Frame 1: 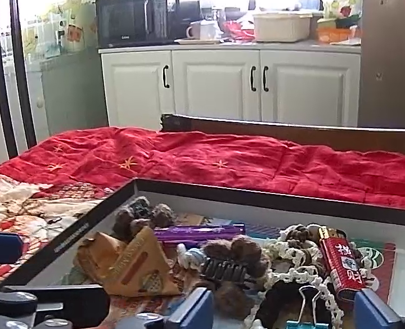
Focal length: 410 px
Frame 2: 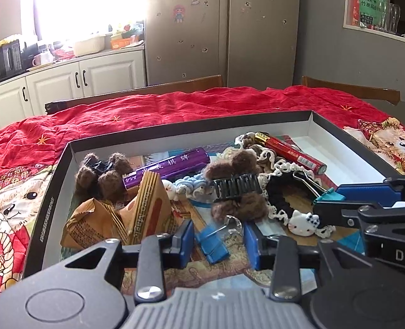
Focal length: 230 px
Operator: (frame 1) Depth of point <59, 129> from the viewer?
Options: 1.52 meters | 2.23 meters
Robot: 2.23 meters
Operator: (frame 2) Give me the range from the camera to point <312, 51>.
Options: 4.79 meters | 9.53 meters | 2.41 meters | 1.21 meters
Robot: 1.21 meters
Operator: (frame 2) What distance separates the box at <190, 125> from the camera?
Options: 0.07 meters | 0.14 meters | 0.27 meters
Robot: 0.27 meters
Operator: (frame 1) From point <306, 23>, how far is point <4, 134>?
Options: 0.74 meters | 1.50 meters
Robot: 1.50 meters
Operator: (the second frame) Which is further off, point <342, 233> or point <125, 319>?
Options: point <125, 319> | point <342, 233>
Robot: point <342, 233>
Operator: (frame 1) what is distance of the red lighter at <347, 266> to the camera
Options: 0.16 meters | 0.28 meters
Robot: 0.28 meters
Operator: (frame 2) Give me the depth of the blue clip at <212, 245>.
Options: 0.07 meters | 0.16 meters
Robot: 0.16 meters
